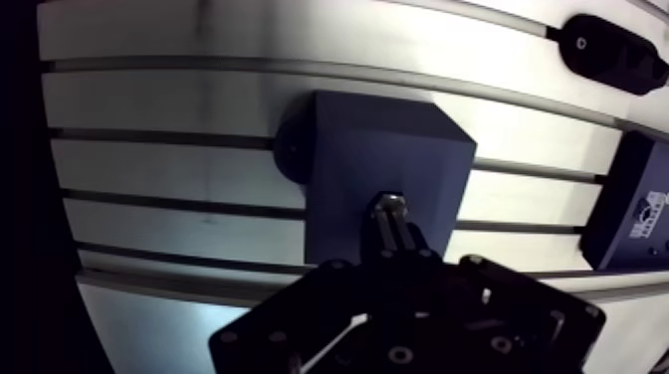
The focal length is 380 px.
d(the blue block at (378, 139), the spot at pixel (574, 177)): 21 centimetres
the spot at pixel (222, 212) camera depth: 26 centimetres
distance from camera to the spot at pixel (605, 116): 24 centimetres
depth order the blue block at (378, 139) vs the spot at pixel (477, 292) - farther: the blue block at (378, 139)
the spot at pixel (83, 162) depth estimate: 24 centimetres
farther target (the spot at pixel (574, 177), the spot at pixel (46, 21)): the spot at pixel (574, 177)
